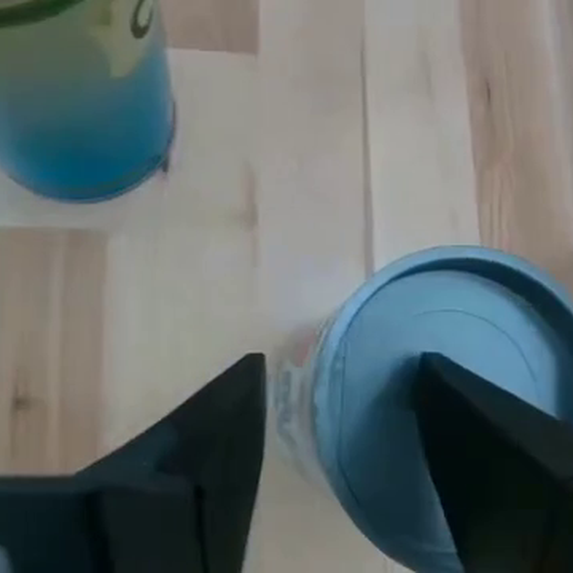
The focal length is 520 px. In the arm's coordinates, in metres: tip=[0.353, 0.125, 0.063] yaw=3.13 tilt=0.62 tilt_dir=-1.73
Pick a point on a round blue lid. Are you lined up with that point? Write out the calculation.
Round blue lid: pixel (492, 339)
Where the gripper would land, going straight down: (349, 381)
Gap right in the image ≈ 0.032 m
Gap up in the image ≈ 0.009 m
Image right, in the arm's axes = (cos(yaw), sin(yaw)) = (cos(3.13), sin(3.13)) = (-1.000, 0.012)
Image up, in the arm's axes = (-sin(yaw), cos(yaw)) = (-0.012, -1.000)
Move = gap right × image right + gap up × image up = 0.032 × (-1.000, 0.012) + 0.009 × (-0.012, -1.000) = (-0.032, -0.009) m
Goal = tip + move = (0.353, 0.125) + (-0.032, -0.009) = (0.321, 0.116) m
Length of the move = √((-0.032)² + (-0.009)²) = 0.033 m
Lined up (within 0.02 m)? 0.033 ≥ 0.02, so no
